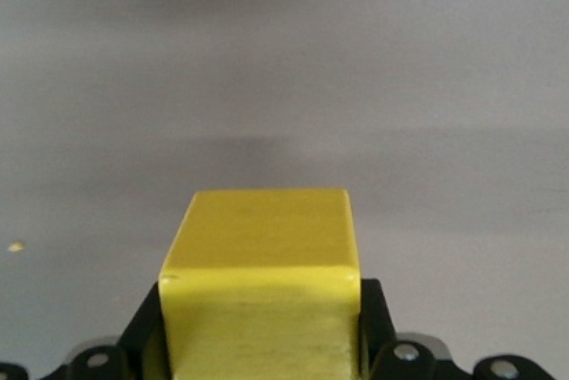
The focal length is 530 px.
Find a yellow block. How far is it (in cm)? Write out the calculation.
Position in the image: (260, 274)
Edge pixels: (163, 309), (359, 307)
Size in the image = √((359 - 163)² + (309 - 307)²) = 196 px
Physical size ≈ 4.9 cm
Depth = focal length · physical size / size in the image = 530 · 4.9 / 196 = 13.2 cm
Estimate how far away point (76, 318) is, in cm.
28.2
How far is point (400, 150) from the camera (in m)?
0.244
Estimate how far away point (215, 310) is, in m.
0.129
